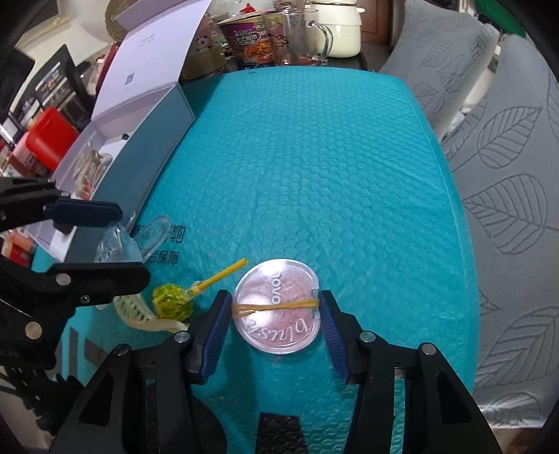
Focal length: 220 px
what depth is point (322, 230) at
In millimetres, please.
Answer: Roughly 141 mm from the viewpoint.
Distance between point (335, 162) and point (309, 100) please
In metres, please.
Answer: About 0.098 m.
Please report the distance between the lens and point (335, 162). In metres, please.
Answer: Depth: 0.162 m.
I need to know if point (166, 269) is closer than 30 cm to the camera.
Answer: Yes
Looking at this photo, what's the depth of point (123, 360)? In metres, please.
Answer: 0.055 m or so.
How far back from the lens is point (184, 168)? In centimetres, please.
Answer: Approximately 19.2 cm.
